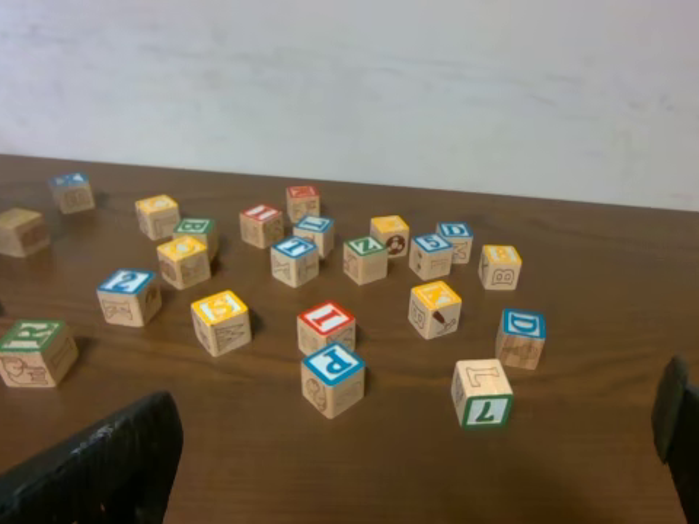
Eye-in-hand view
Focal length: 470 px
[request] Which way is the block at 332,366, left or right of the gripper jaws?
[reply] left
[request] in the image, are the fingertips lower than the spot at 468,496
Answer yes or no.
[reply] no
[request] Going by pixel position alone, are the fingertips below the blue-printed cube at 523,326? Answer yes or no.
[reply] yes
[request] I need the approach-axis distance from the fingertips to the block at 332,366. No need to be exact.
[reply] about 17 centimetres
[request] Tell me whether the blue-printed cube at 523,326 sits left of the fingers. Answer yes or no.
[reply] no
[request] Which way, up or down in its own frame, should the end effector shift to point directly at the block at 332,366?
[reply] down
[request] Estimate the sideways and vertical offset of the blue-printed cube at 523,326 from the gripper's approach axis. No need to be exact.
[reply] 8 centimetres right, 12 centimetres down
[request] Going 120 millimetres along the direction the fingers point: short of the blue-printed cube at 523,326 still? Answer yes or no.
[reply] yes
